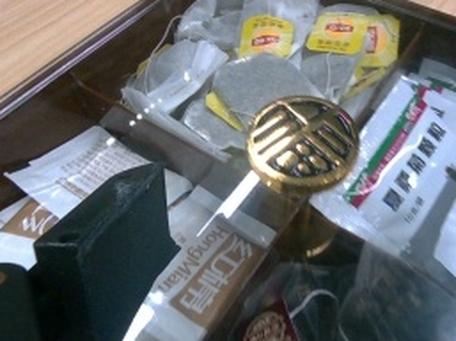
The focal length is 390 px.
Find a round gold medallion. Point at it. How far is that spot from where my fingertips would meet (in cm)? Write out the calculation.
Where the fingertips would meet: at (315, 198), depth ≈ 11.4 cm
Round gold medallion: at (304, 134), depth ≈ 11.1 cm
Ahead = object depth - fingertip depth = 11.1 - 11.4 = -0.3 cm
Right of the fingertips ≈ -0.3 cm
Down from the fingertips ≈ -1.9 cm
Straight-line distance = sqrt(ahead^2 + right^2 + down^2) = sqrt((-0.3)^2 + (-0.3)^2 + (-1.9)^2) = 1.9 cm
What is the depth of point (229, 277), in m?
0.147
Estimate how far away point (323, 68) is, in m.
0.192
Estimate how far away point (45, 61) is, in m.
0.268
